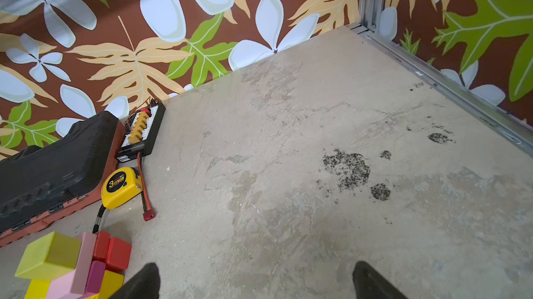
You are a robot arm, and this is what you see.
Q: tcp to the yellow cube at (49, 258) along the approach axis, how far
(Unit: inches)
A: Something like 2.6 inches.
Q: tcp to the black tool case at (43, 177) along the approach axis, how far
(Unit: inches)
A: Something like 8.8 inches.
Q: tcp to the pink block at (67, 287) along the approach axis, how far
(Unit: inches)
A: Something like 2.3 inches.
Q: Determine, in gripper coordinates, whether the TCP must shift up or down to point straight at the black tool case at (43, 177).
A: You'd move down.
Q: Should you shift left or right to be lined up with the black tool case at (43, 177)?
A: The black tool case at (43, 177)? left.
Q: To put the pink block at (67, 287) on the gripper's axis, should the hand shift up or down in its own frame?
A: For pointing at the pink block at (67, 287), the required vertical shift in the tool frame is down.
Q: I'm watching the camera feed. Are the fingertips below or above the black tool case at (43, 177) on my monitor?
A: The fingertips appear below the black tool case at (43, 177) in the picture.
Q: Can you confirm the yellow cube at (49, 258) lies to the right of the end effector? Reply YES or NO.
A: NO
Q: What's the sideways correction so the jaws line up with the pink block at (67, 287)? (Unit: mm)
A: That's 177 millimetres to the left.
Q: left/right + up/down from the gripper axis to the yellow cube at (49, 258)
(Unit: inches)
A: Shift 7.3 inches to the left and 2.8 inches down.
